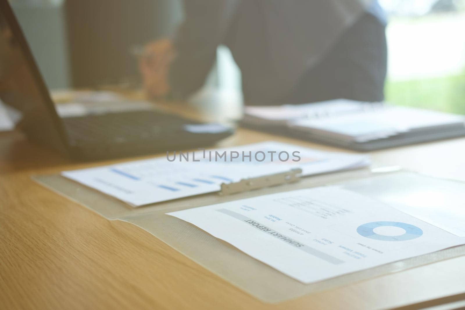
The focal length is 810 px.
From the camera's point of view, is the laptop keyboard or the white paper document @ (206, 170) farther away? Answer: The laptop keyboard
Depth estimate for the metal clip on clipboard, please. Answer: Approximately 37.8 inches
